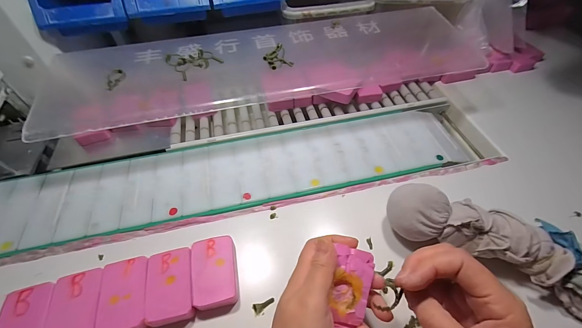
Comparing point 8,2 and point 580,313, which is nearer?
point 580,313

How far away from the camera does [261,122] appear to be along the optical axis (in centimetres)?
46.5

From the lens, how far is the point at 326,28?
444 mm

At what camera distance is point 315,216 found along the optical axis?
355 mm

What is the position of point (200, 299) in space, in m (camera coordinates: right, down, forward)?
(-0.092, 0.137, 0.275)

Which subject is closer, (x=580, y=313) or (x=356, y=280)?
(x=356, y=280)

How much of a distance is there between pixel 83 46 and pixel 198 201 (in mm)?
383

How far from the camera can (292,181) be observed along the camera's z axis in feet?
1.240

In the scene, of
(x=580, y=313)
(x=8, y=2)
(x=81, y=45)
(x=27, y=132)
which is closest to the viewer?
(x=580, y=313)

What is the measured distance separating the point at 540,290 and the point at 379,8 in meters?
0.469

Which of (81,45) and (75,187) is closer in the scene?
(75,187)

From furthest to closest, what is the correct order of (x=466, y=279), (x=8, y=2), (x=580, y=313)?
1. (x=8, y=2)
2. (x=580, y=313)
3. (x=466, y=279)

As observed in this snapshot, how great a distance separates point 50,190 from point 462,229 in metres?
0.518

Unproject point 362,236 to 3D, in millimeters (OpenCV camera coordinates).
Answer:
(88, 90, 335)

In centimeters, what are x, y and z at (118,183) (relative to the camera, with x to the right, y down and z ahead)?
(-24.1, 2.7, 37.9)

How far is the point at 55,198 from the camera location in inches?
14.27

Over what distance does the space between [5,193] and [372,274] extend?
48.3 centimetres

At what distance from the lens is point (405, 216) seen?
29.7 cm

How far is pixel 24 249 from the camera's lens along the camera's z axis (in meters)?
0.325

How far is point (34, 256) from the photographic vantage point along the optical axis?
0.320 metres

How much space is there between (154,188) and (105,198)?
0.202ft

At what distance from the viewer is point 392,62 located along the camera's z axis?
1.656 feet

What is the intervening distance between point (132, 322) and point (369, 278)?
22.8cm
